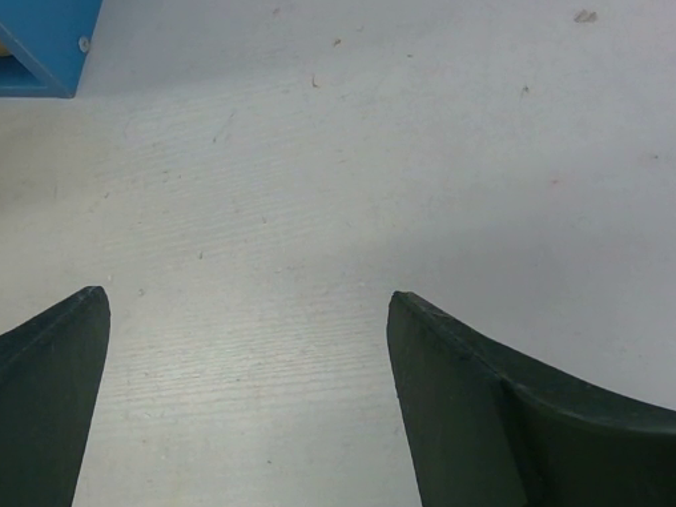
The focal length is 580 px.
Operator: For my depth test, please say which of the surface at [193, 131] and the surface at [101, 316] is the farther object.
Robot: The surface at [193, 131] is the more distant one.
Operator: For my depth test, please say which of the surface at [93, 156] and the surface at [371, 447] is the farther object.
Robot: The surface at [93, 156] is the more distant one.
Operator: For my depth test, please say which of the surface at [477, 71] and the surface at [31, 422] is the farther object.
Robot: The surface at [477, 71] is the more distant one.
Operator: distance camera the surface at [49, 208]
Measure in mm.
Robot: Around 324 millimetres.
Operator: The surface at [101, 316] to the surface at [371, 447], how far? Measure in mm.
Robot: Just about 167 millimetres.
